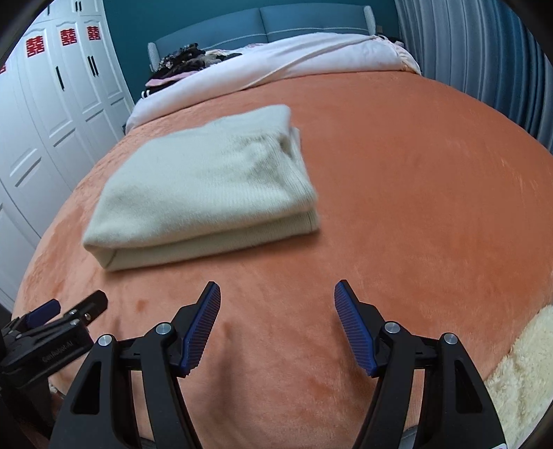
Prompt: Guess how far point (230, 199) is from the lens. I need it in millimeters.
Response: 169 mm

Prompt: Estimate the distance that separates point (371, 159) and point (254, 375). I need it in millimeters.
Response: 265 mm

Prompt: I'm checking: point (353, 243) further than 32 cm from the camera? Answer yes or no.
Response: No

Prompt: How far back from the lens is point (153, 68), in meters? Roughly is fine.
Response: 1.30 m

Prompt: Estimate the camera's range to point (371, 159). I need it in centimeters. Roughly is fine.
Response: 25 cm

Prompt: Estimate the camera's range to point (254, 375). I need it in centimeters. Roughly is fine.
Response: 11 cm

